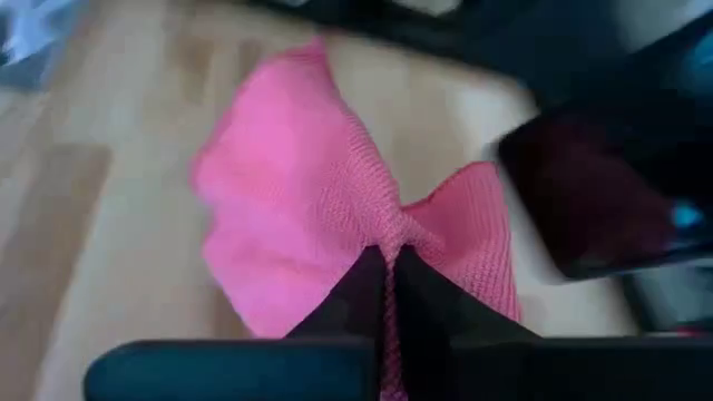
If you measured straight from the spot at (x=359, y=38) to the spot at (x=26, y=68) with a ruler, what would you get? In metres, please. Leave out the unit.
0.283
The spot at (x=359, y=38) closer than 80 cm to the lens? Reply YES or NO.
YES
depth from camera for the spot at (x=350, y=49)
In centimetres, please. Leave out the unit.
37.3
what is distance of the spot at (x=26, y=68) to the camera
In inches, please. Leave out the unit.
9.0
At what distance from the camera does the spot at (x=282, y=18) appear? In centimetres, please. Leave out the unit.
36.0
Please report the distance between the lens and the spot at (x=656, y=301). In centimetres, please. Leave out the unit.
31.0
